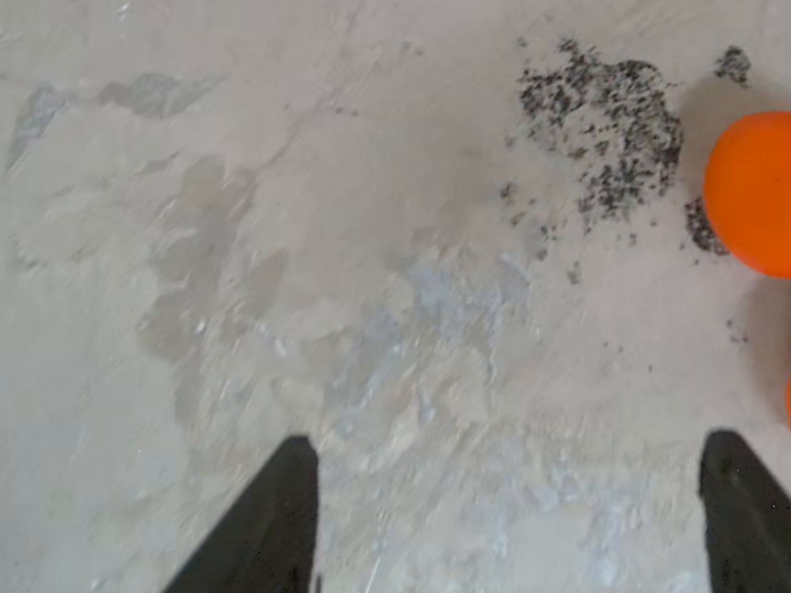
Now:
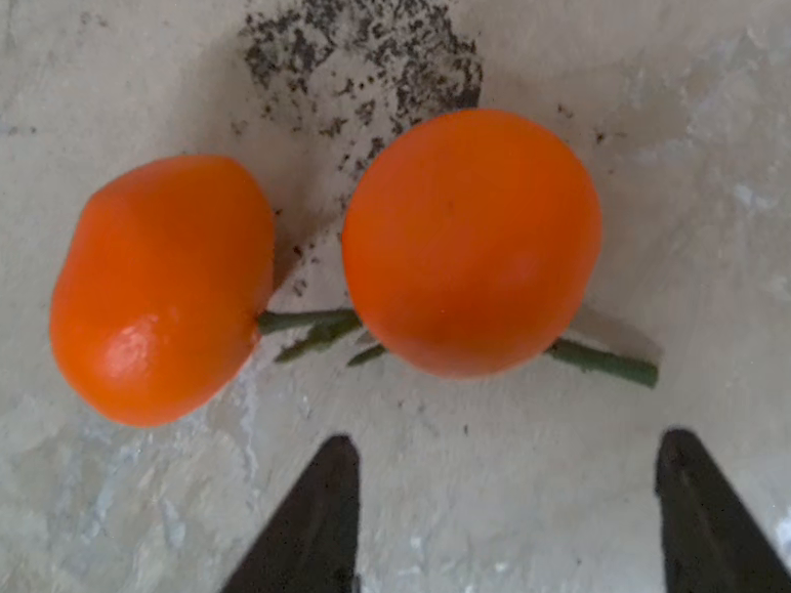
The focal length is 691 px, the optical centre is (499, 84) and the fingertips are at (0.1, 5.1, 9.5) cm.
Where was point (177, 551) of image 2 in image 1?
[426, 427]
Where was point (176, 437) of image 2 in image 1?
[437, 344]
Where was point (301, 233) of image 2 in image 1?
[547, 218]
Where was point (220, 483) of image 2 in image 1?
[466, 382]
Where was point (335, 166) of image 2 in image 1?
[576, 179]
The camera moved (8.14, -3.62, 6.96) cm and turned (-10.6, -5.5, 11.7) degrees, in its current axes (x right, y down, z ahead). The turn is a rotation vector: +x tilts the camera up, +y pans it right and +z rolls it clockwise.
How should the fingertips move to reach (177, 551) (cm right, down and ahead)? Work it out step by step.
Same point in image 1: (426, 427)
Lens distortion: small
With the camera's turn undone = (426, 427) rotated by (10.6, 5.5, -11.7) degrees = (549, 280)
Parallax in x = 549 - 177 = 372 px
Pixels from centre = 549 - 499 = 50 px
Depth = (focal length * move right - pixels from centre * move ahead) / parallax = (691 * 8.14 - 50 * 6.96) / 372 = (5624.74 - 348) / 372 = 5276.74 / 372 = 14.2 cm
Right of the camera: about -6.6 cm
Down from the camera: about 9.0 cm
From the fingertips = (right, down, depth) - fingertips = (-6.6, 9.0, 14.2) - (0.1, 5.1, 9.5) = (-6.7, 3.9, 4.7) cm
Would closing now pinch that exact spot? no
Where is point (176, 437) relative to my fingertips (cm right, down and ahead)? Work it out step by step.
Same point in image 1: (437, 344)
Lens distortion: small
With the camera's turn undone = (437, 344) rotated by (10.6, 5.5, -11.7) degrees = (543, 207)
Parallax in x = 543 - 176 = 367 px
Pixels from centre = 543 - 499 = 44 px
Depth = (focal length * move right - pixels from centre * move ahead) / parallax = (691 * 8.14 - 44 * 6.96) / 367 = (5624.74 - 306.24) / 367 = 5318.5 / 367 = 14.5 cm
Right of the camera: about -6.8 cm
Down from the camera: about 6.9 cm
From the fingertips = (right, down, depth) - fingertips = (-6.8, 6.9, 14.5) - (0.1, 5.1, 9.5) = (-6.9, 1.8, 5.0) cm
Would closing now pinch that exact spot? no
